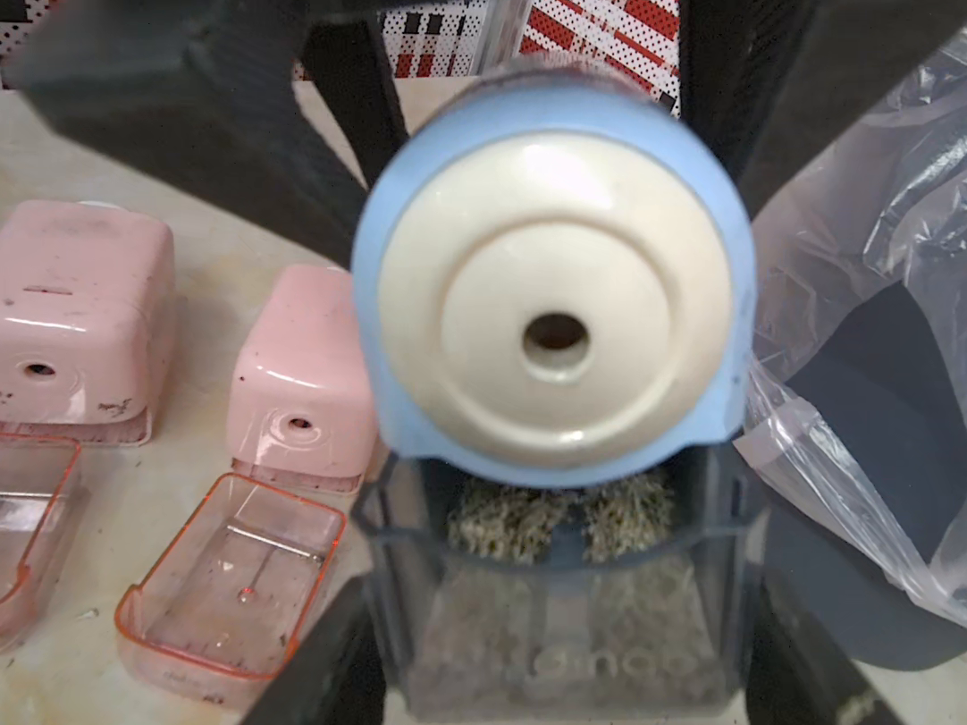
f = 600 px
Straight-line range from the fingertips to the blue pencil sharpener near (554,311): 5cm.
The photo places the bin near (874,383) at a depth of 25cm.
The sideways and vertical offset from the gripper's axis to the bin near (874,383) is 13cm to the right and 6cm down.
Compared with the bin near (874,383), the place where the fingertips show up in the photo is lower.
